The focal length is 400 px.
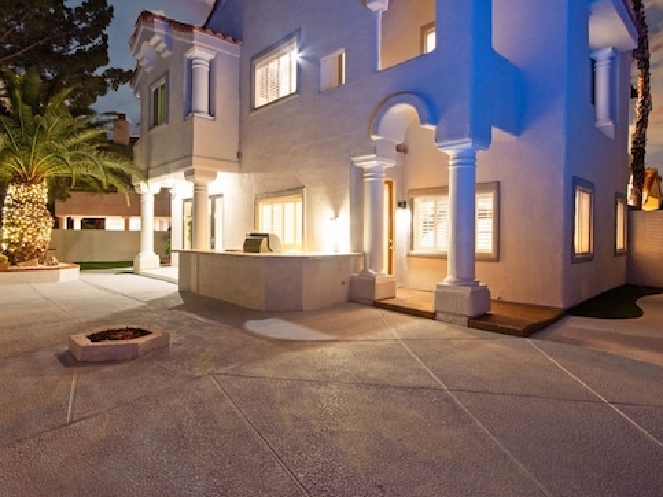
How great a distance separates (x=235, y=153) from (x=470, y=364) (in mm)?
9791

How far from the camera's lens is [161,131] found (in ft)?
44.7

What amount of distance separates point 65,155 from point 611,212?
1621 cm

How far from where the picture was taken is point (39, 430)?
325 cm

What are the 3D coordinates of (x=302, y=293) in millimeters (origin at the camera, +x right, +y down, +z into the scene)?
(-603, 890, 8138)

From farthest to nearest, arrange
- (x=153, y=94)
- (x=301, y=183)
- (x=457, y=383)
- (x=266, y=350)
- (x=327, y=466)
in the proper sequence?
(x=153, y=94), (x=301, y=183), (x=266, y=350), (x=457, y=383), (x=327, y=466)

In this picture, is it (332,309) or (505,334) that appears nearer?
(505,334)

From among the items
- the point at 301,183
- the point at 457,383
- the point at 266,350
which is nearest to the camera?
the point at 457,383

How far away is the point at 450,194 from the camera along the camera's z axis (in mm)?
7440

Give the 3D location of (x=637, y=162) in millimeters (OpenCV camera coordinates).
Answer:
(12259, -3482, 16631)

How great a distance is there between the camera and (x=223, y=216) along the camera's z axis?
44.7 feet

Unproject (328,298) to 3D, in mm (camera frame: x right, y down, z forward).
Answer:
(-80, 1053, 8593)

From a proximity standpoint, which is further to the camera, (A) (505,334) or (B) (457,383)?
(A) (505,334)

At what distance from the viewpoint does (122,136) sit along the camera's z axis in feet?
75.6

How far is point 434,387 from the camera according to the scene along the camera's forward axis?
171 inches

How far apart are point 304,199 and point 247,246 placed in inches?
73.6

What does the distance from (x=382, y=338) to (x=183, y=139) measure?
9395mm

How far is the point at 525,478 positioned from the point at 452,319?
4.51m

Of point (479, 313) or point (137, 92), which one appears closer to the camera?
point (479, 313)

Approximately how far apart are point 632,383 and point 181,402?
15.5ft

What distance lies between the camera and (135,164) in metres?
14.8

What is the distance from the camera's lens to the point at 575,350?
5.80 m

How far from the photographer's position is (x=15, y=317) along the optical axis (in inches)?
291
